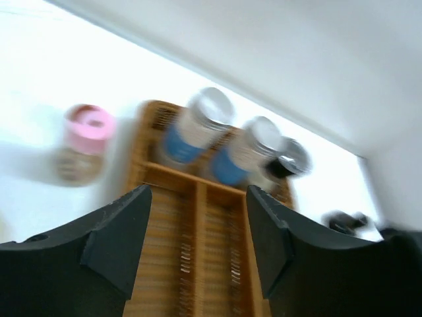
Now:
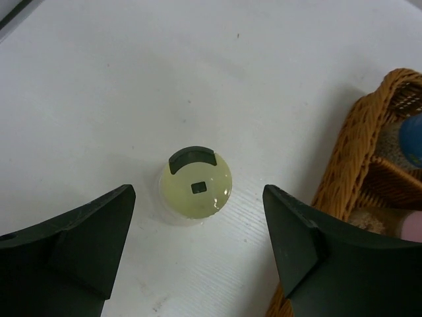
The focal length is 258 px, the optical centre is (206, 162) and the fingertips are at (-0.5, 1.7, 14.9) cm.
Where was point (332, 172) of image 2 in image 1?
[128, 179]
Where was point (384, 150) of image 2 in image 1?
[155, 157]
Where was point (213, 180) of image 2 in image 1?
out of view
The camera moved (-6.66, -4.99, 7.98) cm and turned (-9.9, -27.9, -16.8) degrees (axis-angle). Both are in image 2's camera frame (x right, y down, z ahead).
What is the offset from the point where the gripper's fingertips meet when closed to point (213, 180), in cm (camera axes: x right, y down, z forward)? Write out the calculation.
Same point in image 1: out of view, so can't triangulate
Estimated depth: about 17.0 cm
Right of the camera = (x - centre x) * depth / focal length = (213 - 206) * 17.0 / 258 = 0.5 cm
Down from the camera = (y - centre y) * depth / focal length = (180 - 162) * 17.0 / 258 = 1.2 cm
Offset = (right, down, depth) - fingertips = (0.5, 1.2, 17.0) - (-0.5, 1.7, 14.9) = (1.0, -0.5, 2.1) cm
Is that point where the fingertips would close? no
